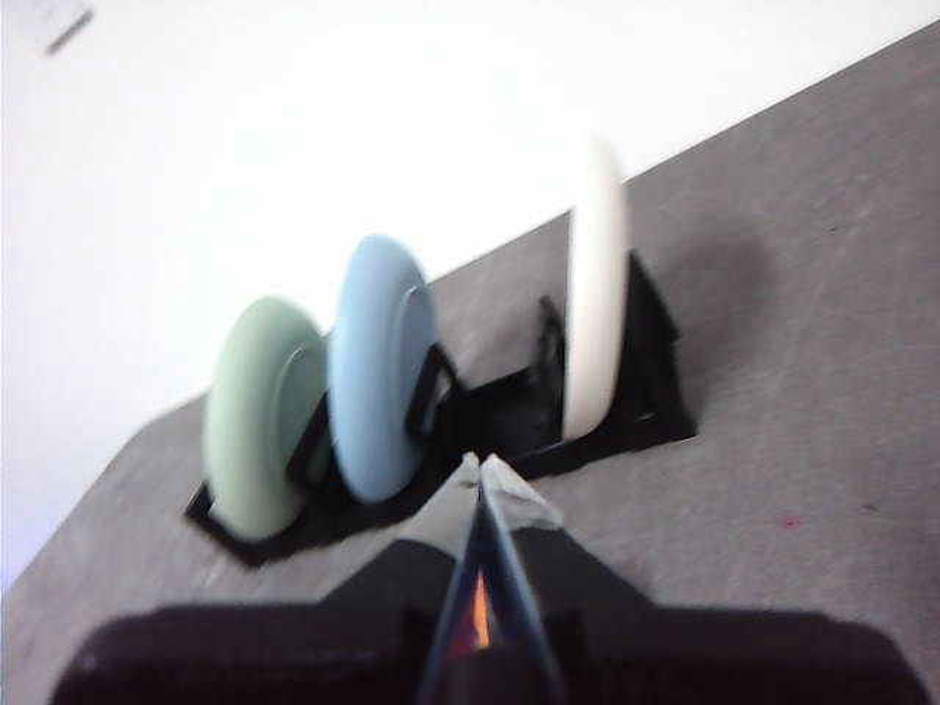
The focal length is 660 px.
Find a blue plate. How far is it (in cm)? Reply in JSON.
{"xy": [384, 337], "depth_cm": 41.6}
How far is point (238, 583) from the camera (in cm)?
57.2
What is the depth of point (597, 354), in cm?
34.9
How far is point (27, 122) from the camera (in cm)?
81.0
